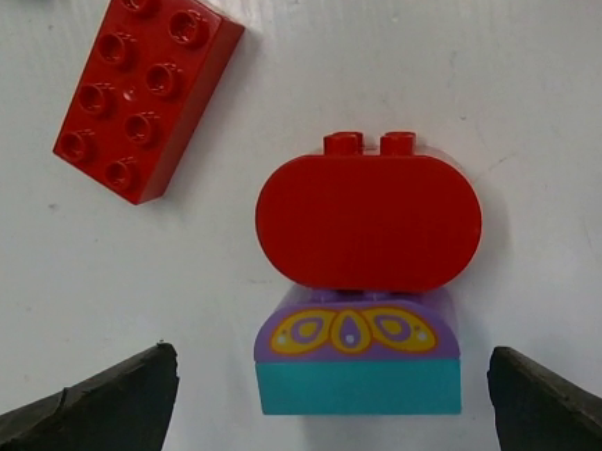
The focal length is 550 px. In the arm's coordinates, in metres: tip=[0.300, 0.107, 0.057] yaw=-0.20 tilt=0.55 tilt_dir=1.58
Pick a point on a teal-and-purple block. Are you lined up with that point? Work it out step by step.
Teal-and-purple block: at (358, 369)
Going straight down, the gripper lands at: (339, 334)
Offset right in the image ≈ 0.006 m
Offset up in the image ≈ -0.011 m
Image right, in the arm's axes = (cos(yaw), sin(yaw)) = (cos(-0.20), sin(-0.20)) = (0.980, -0.199)
Image up, in the arm's axes = (-sin(yaw), cos(yaw)) = (0.199, 0.980)
Move = offset right · image right + offset up · image up = 0.006 · (0.980, -0.199) + (-0.011) · (0.199, 0.980) = (0.004, -0.012) m
Target = tip + move = (0.300, 0.107) + (0.004, -0.012) = (0.304, 0.095) m
Length of the move = √(0.004² + (-0.012)²) = 0.013 m
Lined up (within 0.02 m)? 0.013 < 0.02, so yes
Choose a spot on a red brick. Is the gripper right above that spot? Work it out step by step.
Red brick: at (146, 82)
Going straight down, the gripper lands at: (339, 334)
Offset right in the image ≈ -0.057 m
Offset up in the image ≈ 0.071 m
Image right, in the arm's axes = (cos(yaw), sin(yaw)) = (cos(-0.20), sin(-0.20)) = (0.980, -0.199)
Image up, in the arm's axes = (-sin(yaw), cos(yaw)) = (0.199, 0.980)
Move = offset right · image right + offset up · image up = -0.057 · (0.980, -0.199) + 0.071 · (0.199, 0.980) = (-0.042, 0.081) m
Target = tip + move = (0.300, 0.107) + (-0.042, 0.081) = (0.258, 0.188) m
Length of the move = √((-0.042)² + 0.081²) = 0.091 m
Lined up (within 0.02 m)? 0.091 ≥ 0.02, so no
